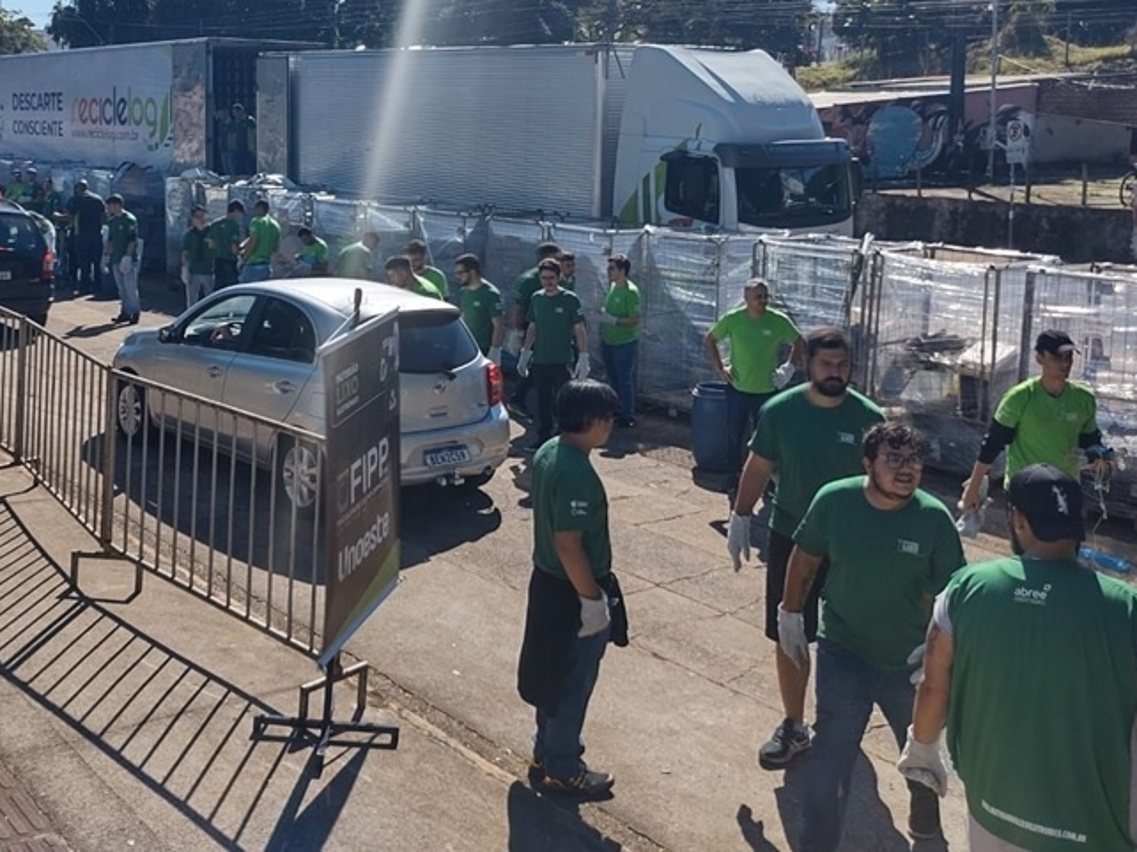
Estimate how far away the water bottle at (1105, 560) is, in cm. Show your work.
Edges: (1079, 554), (1132, 567)
Physical span: about 35.1 cm
Apparent span = sqrt((1132 - 1079)^2 + (567 - 554)^2) = 55 px
Focal length: about 1500 px
Distance = focal length * physical span / apparent span = 1500 * 35.1 / 55 = 957.3 cm
